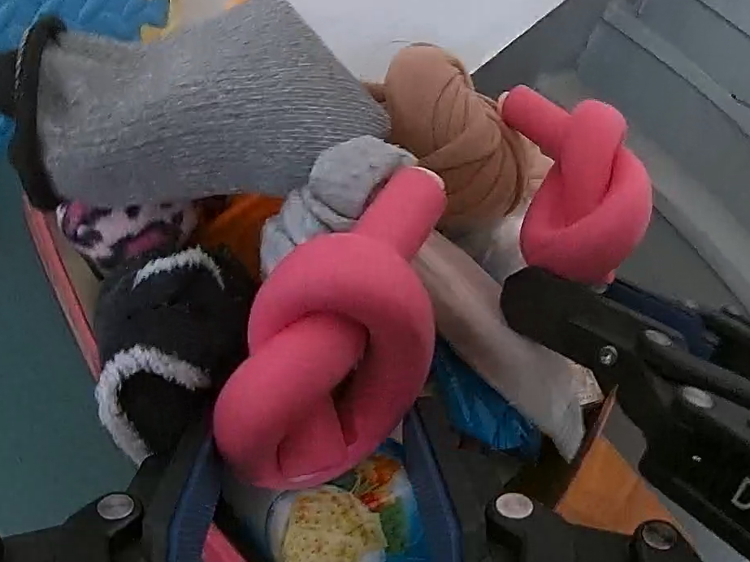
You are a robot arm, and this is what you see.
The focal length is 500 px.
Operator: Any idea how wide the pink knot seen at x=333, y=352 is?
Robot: It measures about 38 millimetres.
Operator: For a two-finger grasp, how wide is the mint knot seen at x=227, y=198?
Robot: I can't spot any mint knot.
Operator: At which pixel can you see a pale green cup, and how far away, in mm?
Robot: The camera can't see the pale green cup from here.
